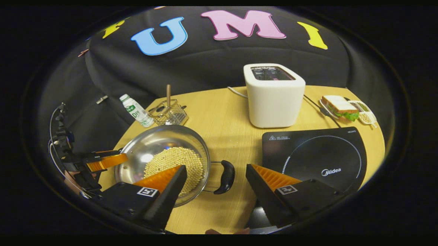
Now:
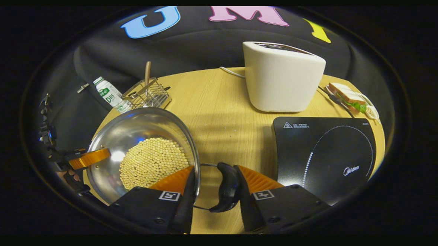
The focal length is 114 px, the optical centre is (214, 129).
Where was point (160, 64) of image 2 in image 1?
[175, 82]
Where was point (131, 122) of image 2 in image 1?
[158, 135]
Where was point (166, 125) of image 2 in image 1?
[187, 137]
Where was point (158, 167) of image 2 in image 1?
hidden
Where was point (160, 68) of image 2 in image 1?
[175, 86]
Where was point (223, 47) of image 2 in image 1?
[229, 68]
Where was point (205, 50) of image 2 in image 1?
[214, 70]
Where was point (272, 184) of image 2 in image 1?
on the gripper
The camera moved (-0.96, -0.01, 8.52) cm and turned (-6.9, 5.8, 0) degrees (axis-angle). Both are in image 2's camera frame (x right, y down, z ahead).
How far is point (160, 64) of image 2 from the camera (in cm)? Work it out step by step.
Match in image 1: (175, 82)
Lens distortion: too large to triangulate
Depth by eye ≈ 44.1 cm
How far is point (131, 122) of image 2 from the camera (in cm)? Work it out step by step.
Match in image 1: (158, 135)
Lens distortion: too large to triangulate
Depth by eye ≈ 18.7 cm
